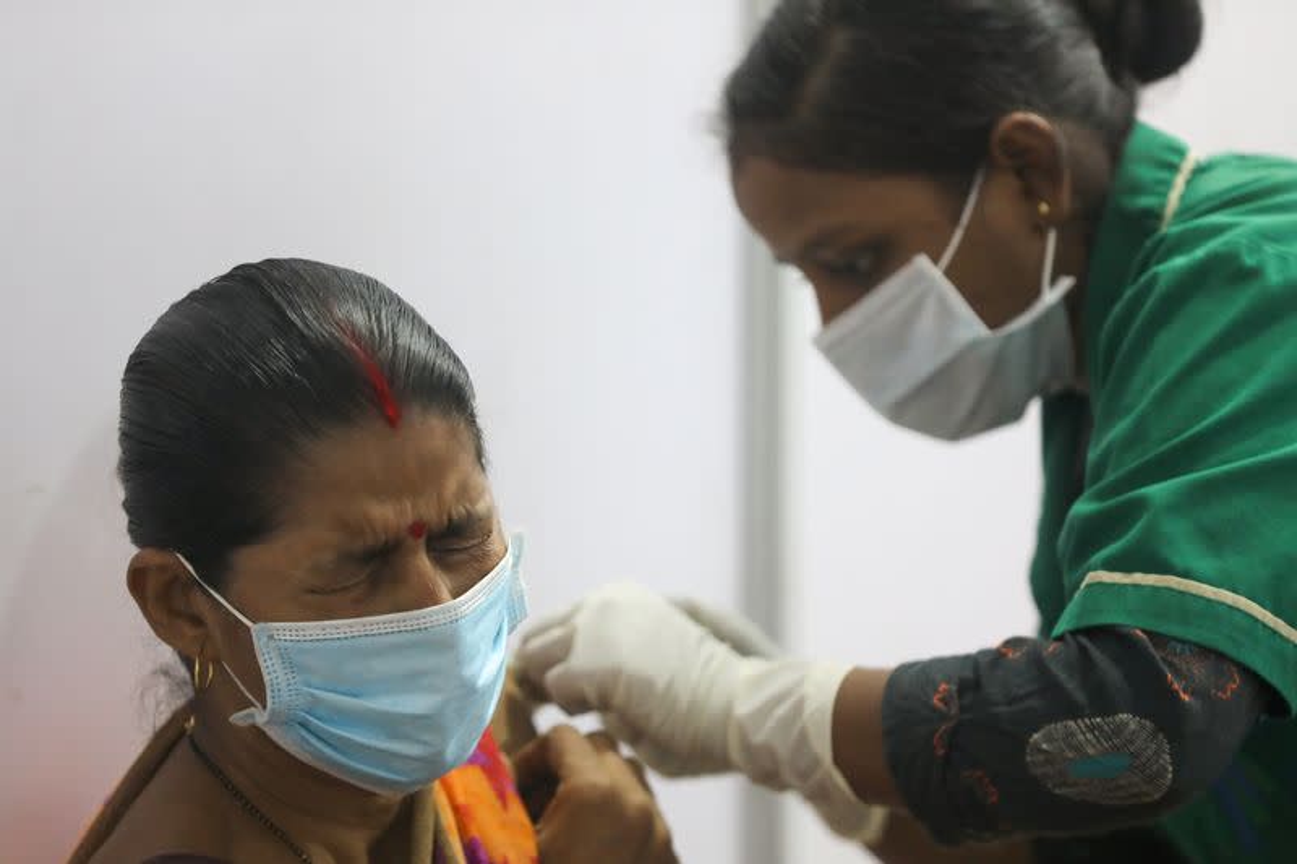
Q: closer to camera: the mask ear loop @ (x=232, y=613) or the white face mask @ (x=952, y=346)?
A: the mask ear loop
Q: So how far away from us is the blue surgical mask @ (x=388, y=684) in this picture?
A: approximately 81.0 cm
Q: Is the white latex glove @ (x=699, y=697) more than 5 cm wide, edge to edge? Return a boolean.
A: true
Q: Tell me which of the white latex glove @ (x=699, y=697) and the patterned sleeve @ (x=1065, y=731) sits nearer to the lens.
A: the patterned sleeve
